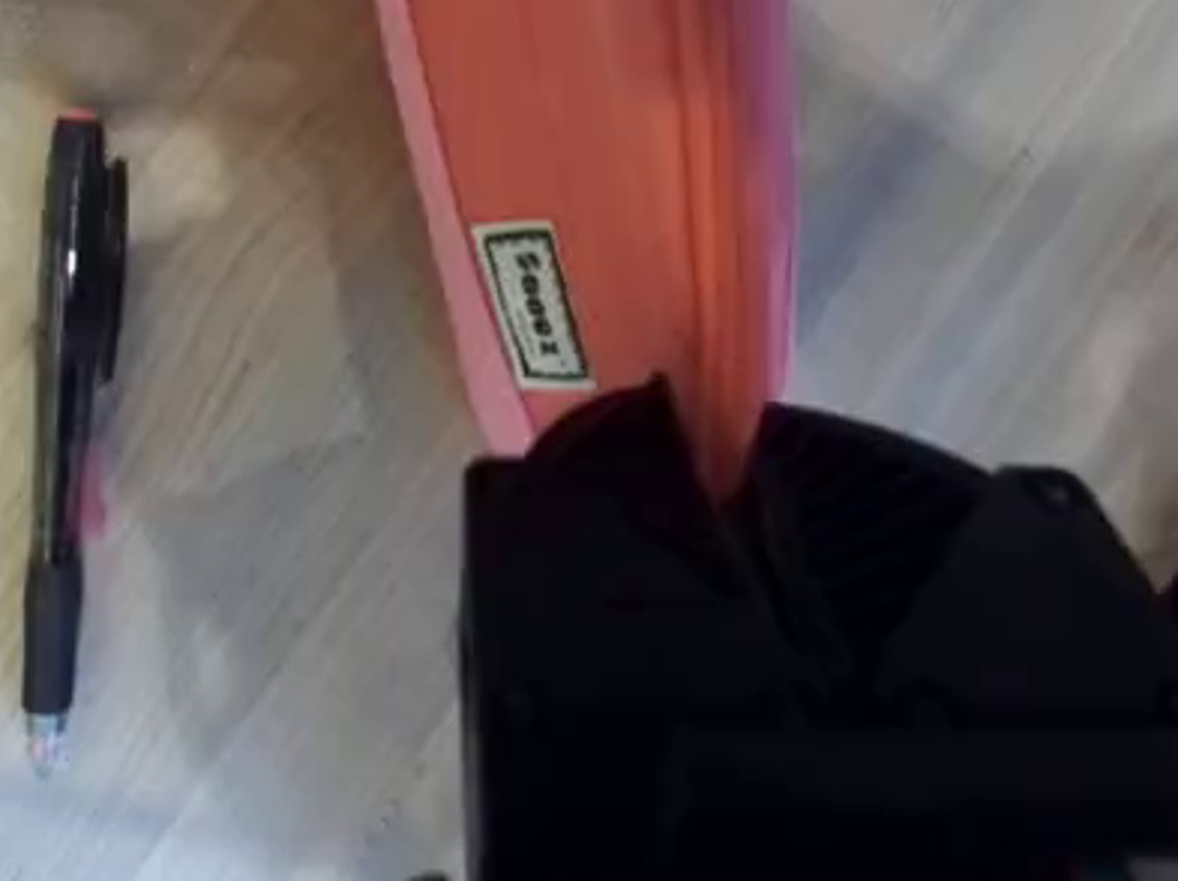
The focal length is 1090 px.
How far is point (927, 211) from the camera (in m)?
0.293
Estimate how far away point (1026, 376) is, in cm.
31.1
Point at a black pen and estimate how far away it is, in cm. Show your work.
Pixel: (70, 430)
Edge pixels: (59, 739), (90, 117)
Size in the image = √((90 − 59)² + (739 − 117)²) = 623 px
Actual size ≈ 13.6 cm
Distance from the camera = focal length × actual size / size in the image = 1090 × 13.6 / 623 = 23.8 cm
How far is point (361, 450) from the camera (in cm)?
25.8
